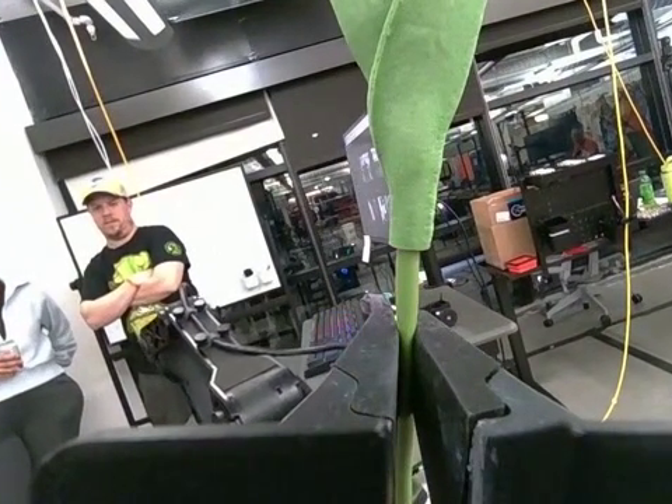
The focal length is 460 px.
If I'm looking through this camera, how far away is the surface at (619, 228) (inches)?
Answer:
79.7in from the camera.
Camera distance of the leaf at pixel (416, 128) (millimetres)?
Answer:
The depth is 87mm.
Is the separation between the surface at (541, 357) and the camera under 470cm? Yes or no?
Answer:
yes
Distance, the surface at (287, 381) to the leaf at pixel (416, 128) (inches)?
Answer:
Best guess: 13.8in.
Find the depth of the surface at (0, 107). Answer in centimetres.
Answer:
Close to 312.3cm.
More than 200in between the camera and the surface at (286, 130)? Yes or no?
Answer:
no
